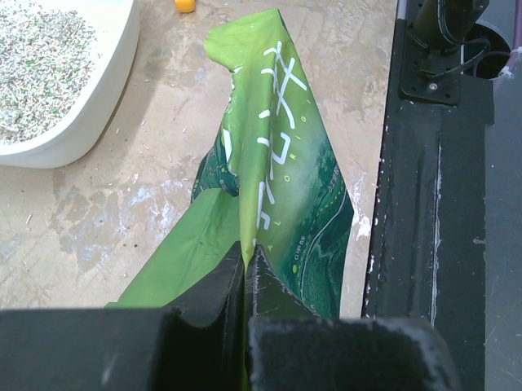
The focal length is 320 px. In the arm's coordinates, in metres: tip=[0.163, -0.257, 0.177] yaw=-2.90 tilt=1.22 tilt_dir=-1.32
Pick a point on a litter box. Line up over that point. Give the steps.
Litter box: at (100, 87)
Going straight down, the gripper lands at: (248, 250)
Error right in the picture ≈ -0.143 m
Error up in the picture ≈ 0.167 m
Picture right, in the arm's axes = (cos(yaw), sin(yaw)) = (cos(-2.90), sin(-2.90)) = (-0.971, -0.239)
Picture up, in the arm's axes = (-sin(yaw), cos(yaw)) = (0.239, -0.971)
Move = error right · picture right + error up · picture up = -0.143 · (-0.971, -0.239) + 0.167 · (0.239, -0.971) = (0.179, -0.128) m
Target = tip + move = (0.163, -0.257) + (0.179, -0.128) = (0.342, -0.385) m
Length of the move = √(0.179² + (-0.128)²) = 0.220 m
Already lined up (within 0.02 m)? 0.220 ≥ 0.02, so no
